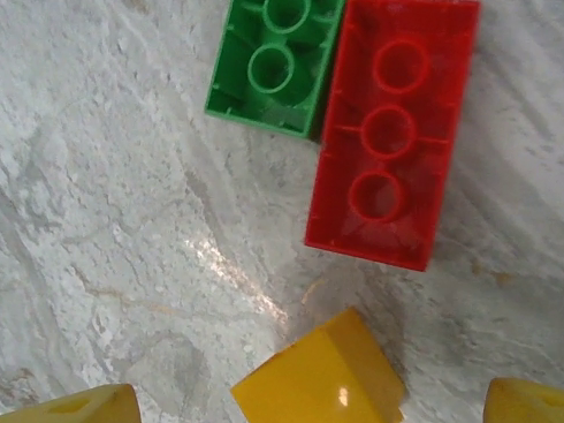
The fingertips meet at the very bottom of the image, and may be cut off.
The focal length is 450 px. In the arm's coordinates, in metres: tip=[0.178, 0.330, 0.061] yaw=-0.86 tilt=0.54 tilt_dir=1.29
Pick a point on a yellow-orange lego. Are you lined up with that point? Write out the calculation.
Yellow-orange lego: pixel (325, 397)
Going straight down, the gripper lands at: (330, 382)
Offset right in the image ≈ -0.001 m
Offset up in the image ≈ -0.003 m
Image right, in the arm's axes = (cos(yaw), sin(yaw)) = (cos(-0.86), sin(-0.86)) = (0.652, -0.758)
Image up, in the arm's axes = (-sin(yaw), cos(yaw)) = (0.758, 0.652)
Move = offset right · image right + offset up · image up = -0.001 · (0.652, -0.758) + (-0.003) · (0.758, 0.652) = (-0.003, -0.001) m
Goal = tip + move = (0.178, 0.330) + (-0.003, -0.001) = (0.175, 0.329) m
Length of the move = √((-0.003)² + (-0.001)²) = 0.003 m
Lined up (within 0.02 m)? 0.003 < 0.02, so yes
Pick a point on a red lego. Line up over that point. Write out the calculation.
Red lego: pixel (404, 51)
Going straight down, the gripper lands at: (330, 382)
Offset right in the image ≈ 0.018 m
Offset up in the image ≈ 0.079 m
Image right, in the arm's axes = (cos(yaw), sin(yaw)) = (cos(-0.86), sin(-0.86)) = (0.652, -0.758)
Image up, in the arm's axes = (-sin(yaw), cos(yaw)) = (0.758, 0.652)
Move = offset right · image right + offset up · image up = 0.018 · (0.652, -0.758) + 0.079 · (0.758, 0.652) = (0.072, 0.038) m
Goal = tip + move = (0.178, 0.330) + (0.072, 0.038) = (0.250, 0.368) m
Length of the move = √(0.072² + 0.038²) = 0.081 m
Lined up to begin with (within 0.02 m)? 0.081 ≥ 0.02, so no
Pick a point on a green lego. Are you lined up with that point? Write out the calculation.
Green lego: pixel (272, 77)
Going straight down, the gripper lands at: (330, 382)
Offset right in the image ≈ -0.020 m
Offset up in the image ≈ 0.081 m
Image right, in the arm's axes = (cos(yaw), sin(yaw)) = (cos(-0.86), sin(-0.86)) = (0.652, -0.758)
Image up, in the arm's axes = (-sin(yaw), cos(yaw)) = (0.758, 0.652)
Move = offset right · image right + offset up · image up = -0.020 · (0.652, -0.758) + 0.081 · (0.758, 0.652) = (0.048, 0.068) m
Goal = tip + move = (0.178, 0.330) + (0.048, 0.068) = (0.226, 0.398) m
Length of the move = √(0.048² + 0.068²) = 0.083 m
Lined up (within 0.02 m)? 0.083 ≥ 0.02, so no
